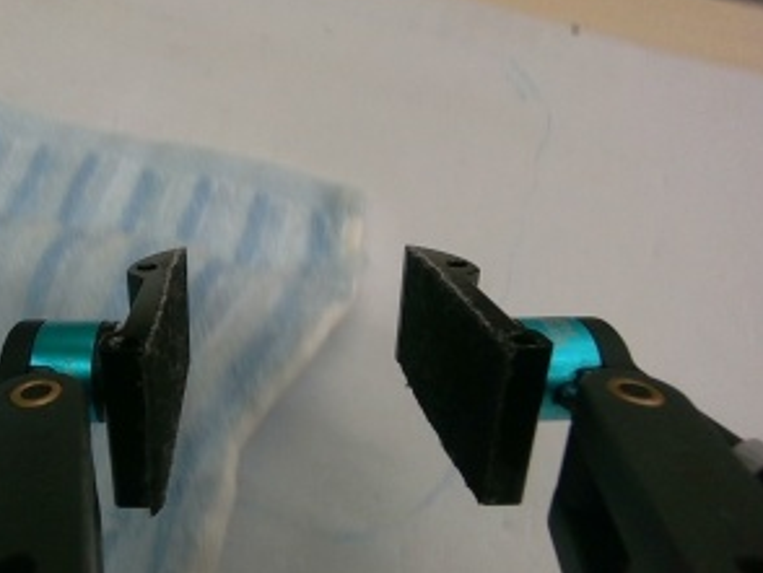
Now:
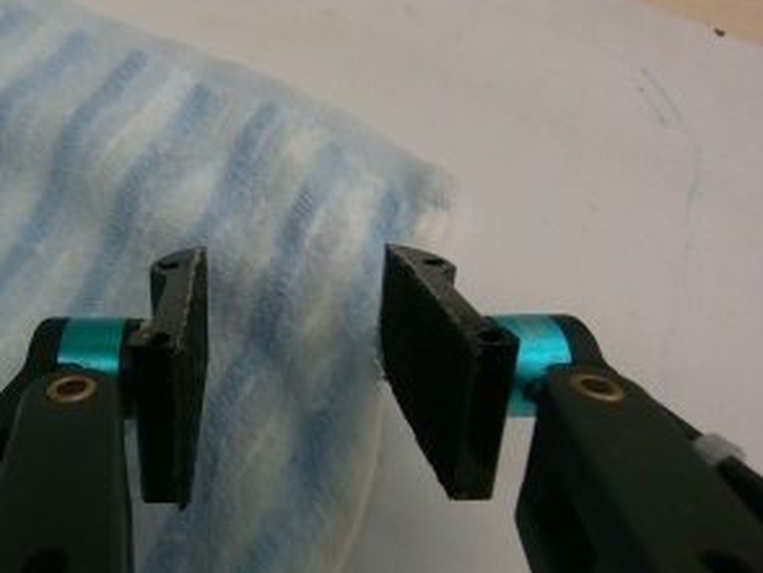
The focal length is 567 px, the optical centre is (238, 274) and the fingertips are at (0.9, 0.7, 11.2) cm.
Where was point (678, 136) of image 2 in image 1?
[536, 107]
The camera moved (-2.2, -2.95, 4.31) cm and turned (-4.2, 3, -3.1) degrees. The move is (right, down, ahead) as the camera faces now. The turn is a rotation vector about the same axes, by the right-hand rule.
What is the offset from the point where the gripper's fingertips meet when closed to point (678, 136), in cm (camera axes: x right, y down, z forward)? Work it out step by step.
In image 1: (536, 107)
Lens distortion: small
Without the rotation = (536, 107) rotated by (4.2, -3, 3.1) degrees = (515, 82)
Disparity in x = 515 - 678 = -163 px
Pixels from centre = 515 - 238 = 277 px
Depth = (focal length * move right - pixels from centre * move ahead) / disparity = (567 * (-2.2) - 277 * 4.31) / (-163) = (-1247.4 - 1193.87) / (-163) = -2441.27 / (-163) = 15.0 cm
Right of the camera ≈ 11.8 cm
Down from the camera ≈ -3.7 cm
Offset = (right, down, depth) - fingertips = (11.8, -3.7, 15.0) - (0.9, 0.7, 11.2) = (10.9, -4.4, 3.8) cm
Between the fingers? no
